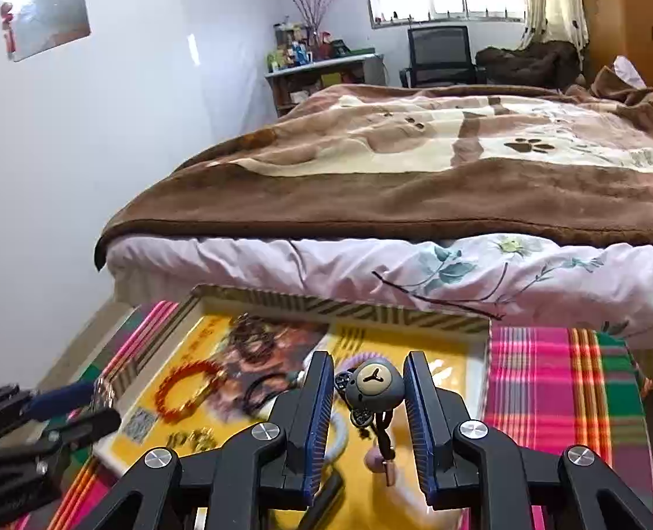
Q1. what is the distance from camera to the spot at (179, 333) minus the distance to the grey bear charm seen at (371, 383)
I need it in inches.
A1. 10.7 inches.

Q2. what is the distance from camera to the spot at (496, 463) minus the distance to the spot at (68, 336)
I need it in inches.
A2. -43.0 inches.

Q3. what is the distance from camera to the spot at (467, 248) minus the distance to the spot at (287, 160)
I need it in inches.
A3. -14.1 inches.

